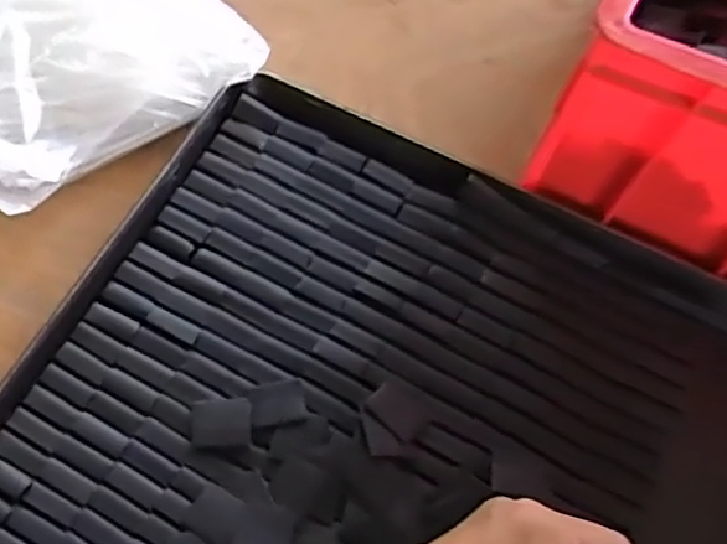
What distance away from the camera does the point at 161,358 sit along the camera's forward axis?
1.389ft

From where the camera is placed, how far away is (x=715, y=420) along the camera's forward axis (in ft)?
1.633

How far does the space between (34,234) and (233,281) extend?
0.414ft

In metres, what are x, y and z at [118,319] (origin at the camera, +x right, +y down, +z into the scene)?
(-0.139, 0.026, 0.428)

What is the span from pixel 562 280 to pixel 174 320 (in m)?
0.220

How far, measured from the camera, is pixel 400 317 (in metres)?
0.459

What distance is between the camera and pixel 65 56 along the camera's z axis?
1.609 feet

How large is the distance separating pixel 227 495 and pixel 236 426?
0.038 meters

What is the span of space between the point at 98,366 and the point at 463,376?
0.203 metres

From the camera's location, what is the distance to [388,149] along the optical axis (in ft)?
1.661

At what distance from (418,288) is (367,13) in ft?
0.750

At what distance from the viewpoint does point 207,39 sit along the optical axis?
0.517m

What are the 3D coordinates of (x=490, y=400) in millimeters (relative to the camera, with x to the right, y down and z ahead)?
(66, 72, 442)

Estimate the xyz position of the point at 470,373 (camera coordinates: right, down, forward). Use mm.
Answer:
(56, 59, 451)

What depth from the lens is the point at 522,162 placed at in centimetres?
52.2

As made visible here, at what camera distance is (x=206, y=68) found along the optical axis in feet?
1.663

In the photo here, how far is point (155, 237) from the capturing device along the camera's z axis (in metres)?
0.458

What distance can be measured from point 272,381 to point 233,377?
0.021 metres

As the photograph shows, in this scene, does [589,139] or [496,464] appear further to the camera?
[589,139]
